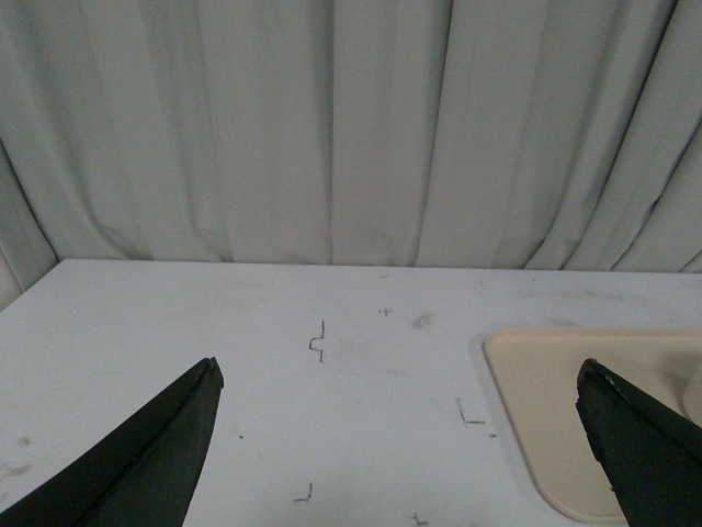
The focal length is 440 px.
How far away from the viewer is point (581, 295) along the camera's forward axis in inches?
22.77

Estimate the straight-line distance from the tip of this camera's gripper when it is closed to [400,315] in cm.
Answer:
43.7

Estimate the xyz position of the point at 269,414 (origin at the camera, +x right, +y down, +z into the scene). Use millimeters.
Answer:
(-75, 133, 402)

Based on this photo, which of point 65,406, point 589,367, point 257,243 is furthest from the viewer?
point 257,243

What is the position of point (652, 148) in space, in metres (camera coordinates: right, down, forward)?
(0.349, -0.140, 0.503)

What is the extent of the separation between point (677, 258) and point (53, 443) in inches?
30.56

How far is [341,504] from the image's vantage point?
1.083 ft

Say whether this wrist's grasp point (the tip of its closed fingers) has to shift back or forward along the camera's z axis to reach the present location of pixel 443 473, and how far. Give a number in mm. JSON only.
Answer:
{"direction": "forward", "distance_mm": 252}

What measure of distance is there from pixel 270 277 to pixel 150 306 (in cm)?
15.5

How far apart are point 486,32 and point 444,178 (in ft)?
0.524

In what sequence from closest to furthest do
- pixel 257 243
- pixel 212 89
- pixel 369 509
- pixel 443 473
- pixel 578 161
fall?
pixel 369 509 < pixel 443 473 < pixel 212 89 < pixel 578 161 < pixel 257 243

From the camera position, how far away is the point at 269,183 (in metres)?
0.537

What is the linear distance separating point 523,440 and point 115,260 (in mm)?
582

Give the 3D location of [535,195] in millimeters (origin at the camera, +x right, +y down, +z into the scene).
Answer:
(237, -95, 558)

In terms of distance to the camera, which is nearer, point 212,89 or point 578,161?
point 212,89

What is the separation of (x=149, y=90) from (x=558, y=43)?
0.439 m

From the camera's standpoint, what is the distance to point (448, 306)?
1.804 ft

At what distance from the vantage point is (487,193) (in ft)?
1.780

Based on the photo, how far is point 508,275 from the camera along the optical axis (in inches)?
24.31

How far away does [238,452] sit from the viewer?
36.7 centimetres

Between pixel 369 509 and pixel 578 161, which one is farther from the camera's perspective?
pixel 578 161

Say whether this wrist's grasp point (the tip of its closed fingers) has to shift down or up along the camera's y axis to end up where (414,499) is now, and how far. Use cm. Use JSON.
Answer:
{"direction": "down", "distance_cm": 15.5}

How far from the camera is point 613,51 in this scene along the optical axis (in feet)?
1.481

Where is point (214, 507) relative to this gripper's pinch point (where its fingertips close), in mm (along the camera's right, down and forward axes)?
(-111, 157, 225)

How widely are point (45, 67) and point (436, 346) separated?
523 mm

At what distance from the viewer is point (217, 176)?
534mm
